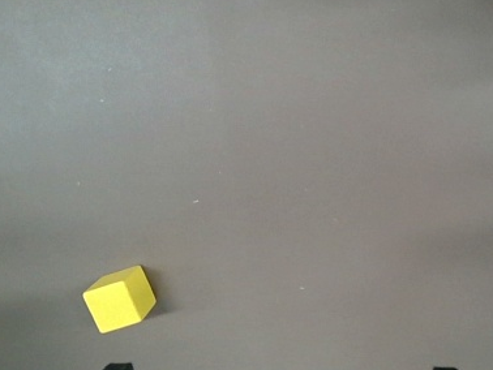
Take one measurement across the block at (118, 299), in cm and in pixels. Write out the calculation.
True size ≈ 6.7 cm
Edge pixels: (90, 311), (151, 287)
Size in pixels = √((151 − 90)² + (311 − 287)²) = 66 px
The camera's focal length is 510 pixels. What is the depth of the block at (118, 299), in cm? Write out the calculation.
Depth = focal length × true size ÷ size in pixels = 510 × 6.7 ÷ 66 = 51.8 cm
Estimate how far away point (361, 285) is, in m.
0.564
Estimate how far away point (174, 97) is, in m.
0.524
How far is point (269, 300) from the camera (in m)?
0.572
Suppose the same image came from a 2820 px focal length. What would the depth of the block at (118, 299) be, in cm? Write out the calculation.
Depth = focal length × true size ÷ size in pixels = 2820 × 6.7 ÷ 66 = 286.3 cm
